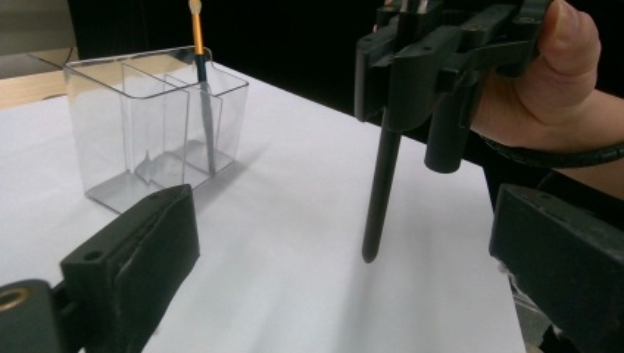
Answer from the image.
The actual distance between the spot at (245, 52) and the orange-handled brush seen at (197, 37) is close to 81 centimetres.
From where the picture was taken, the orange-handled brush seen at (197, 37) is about 28 centimetres away.
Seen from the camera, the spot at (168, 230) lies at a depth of 7 centimetres.
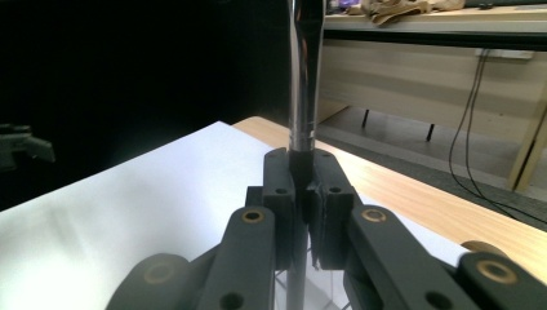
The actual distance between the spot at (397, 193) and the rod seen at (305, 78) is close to 38 centimetres.
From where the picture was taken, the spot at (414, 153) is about 157 centimetres away.
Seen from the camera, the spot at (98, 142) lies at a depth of 78 centimetres.
